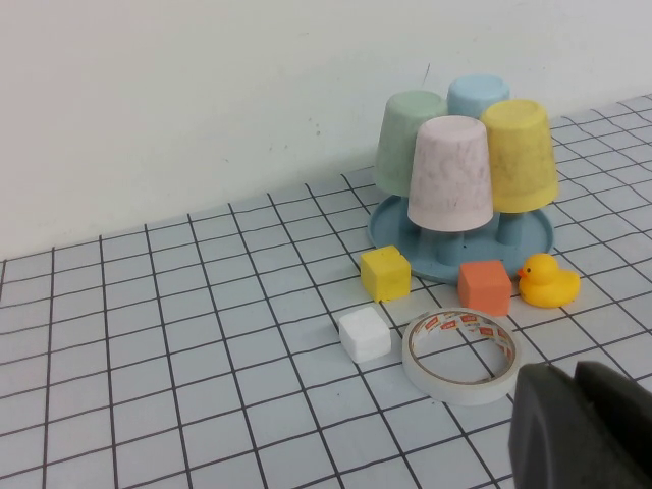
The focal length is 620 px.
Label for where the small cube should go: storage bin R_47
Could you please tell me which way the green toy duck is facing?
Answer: The toy duck is yellow, not green.
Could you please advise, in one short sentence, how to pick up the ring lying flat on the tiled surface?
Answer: Please grip it gently across its rim and lift it straight up.
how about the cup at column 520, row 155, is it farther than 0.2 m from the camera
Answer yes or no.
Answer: yes
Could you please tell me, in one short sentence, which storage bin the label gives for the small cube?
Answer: The label gives storage bin R_47.
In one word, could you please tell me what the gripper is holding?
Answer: Nothing
